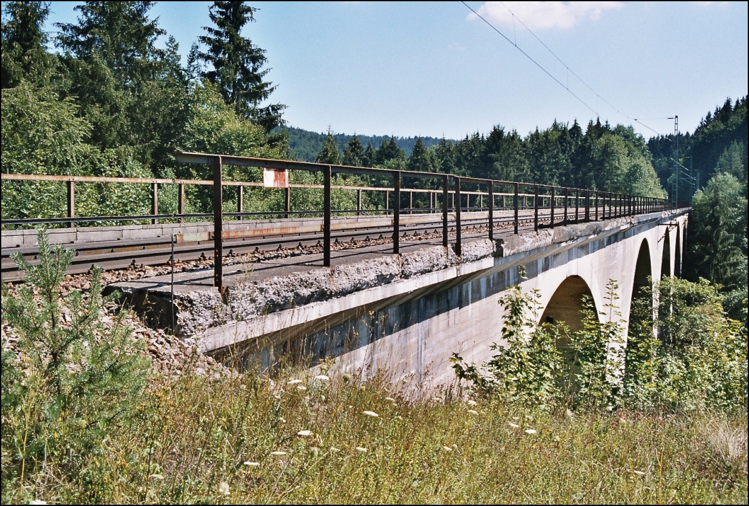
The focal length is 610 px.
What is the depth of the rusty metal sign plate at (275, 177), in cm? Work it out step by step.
Edges: (263, 177), (288, 177)
True size ~ 20.4 cm
Size in pixels = 288 - 263 = 25 px
Distance from the camera = focal length * true size / size in pixels = 610 * 20.4 / 25 = 497.8 cm
